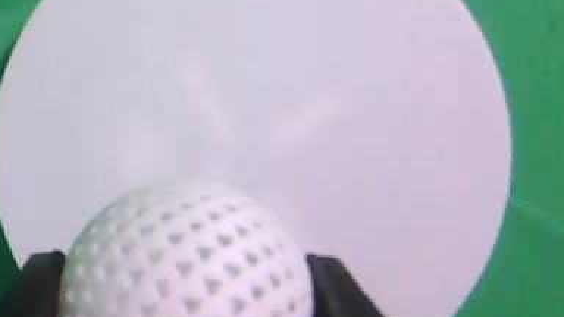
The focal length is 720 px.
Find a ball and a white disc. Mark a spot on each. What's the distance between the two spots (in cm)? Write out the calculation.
Ball: pixel (187, 288), depth ≈ 9.2 cm
White disc: pixel (262, 46), depth ≈ 16.9 cm
Offset across the image ≈ 4.4 cm
Depth offset = 16.9 - 9.2 = 7.7 cm
Total distance = √(offset across the image² + depth offset²) = √(4.4² + 7.7²) = 8.9 cm
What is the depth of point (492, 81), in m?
0.163
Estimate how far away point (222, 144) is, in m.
0.172
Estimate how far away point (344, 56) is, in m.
0.167
